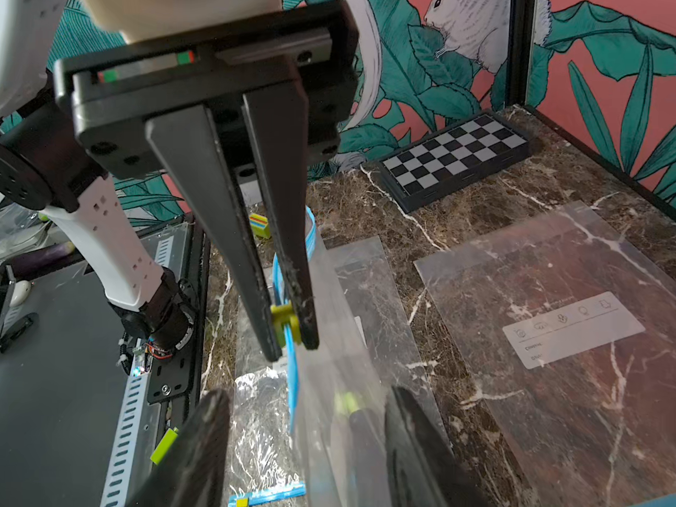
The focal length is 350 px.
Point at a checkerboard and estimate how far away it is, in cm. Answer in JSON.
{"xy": [480, 147], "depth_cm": 63.3}
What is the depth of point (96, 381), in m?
0.59
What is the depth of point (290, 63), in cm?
12.0
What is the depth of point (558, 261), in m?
0.49
